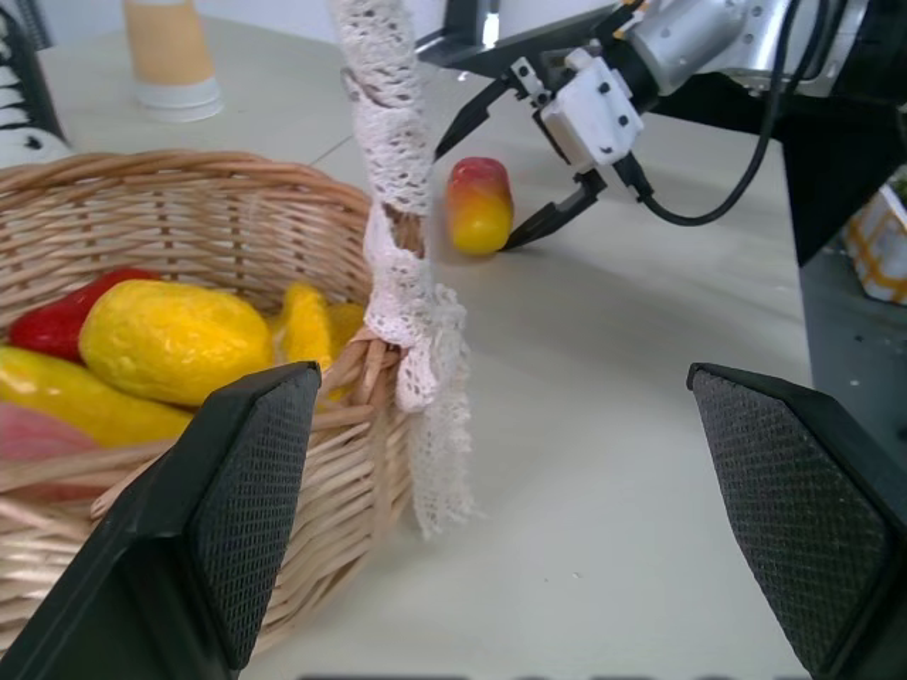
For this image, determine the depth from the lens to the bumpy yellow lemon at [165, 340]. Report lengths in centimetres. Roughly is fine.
20cm
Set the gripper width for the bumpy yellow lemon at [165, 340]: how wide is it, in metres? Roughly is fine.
0.05m
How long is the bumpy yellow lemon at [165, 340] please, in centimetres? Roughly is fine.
7cm
